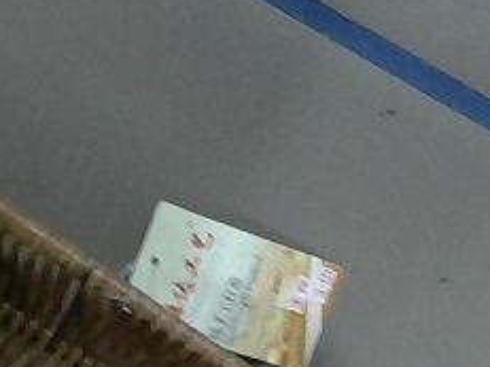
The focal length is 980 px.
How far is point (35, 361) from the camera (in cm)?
35.4
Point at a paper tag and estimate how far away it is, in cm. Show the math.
Pixel: (255, 293)
Endpoints: (140, 254), (323, 322)
Size in the image = √((323 - 140)² + (322 - 254)²) = 195 px
Physical size ≈ 7.1 cm
Depth = focal length × physical size / size in the image = 980 × 7.1 / 195 = 35.7 cm
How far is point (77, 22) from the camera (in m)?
0.354
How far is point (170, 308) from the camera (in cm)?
34.9
